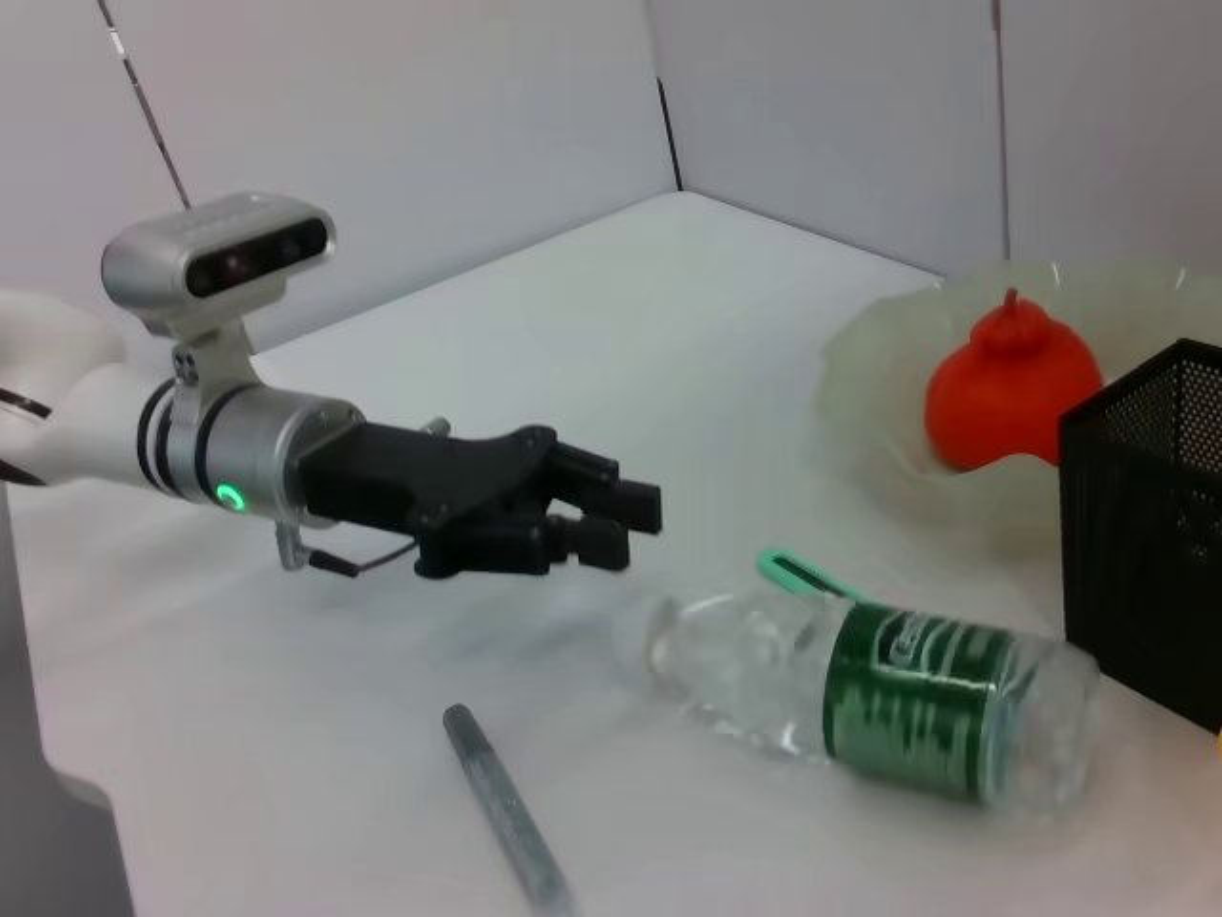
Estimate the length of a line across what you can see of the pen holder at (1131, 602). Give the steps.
True size ≈ 12.1 cm
Edges: (1140, 365), (1140, 692)
Size in the image = 692 - 365 = 327 px
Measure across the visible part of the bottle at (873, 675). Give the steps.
True size ≈ 5.9 cm
Edges: (853, 767), (888, 608)
Size in the image = √((888 - 853)² + (767 - 608)²) = 163 px
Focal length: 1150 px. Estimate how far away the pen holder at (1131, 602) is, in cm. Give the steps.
Distance = focal length × true size / size in the image = 1150 × 12.1 / 327 = 42.6 cm
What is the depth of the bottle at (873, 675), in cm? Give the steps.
Distance = focal length × true size / size in the image = 1150 × 5.9 / 163 = 41.6 cm
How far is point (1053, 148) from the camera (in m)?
0.64
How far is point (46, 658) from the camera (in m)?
0.62
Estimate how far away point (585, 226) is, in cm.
100.8
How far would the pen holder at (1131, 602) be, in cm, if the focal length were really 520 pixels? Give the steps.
Distance = focal length × true size / size in the image = 520 × 12.1 / 327 = 19.2 cm
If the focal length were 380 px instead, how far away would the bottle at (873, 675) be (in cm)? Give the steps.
Distance = focal length × true size / size in the image = 380 × 5.9 / 163 = 13.8 cm
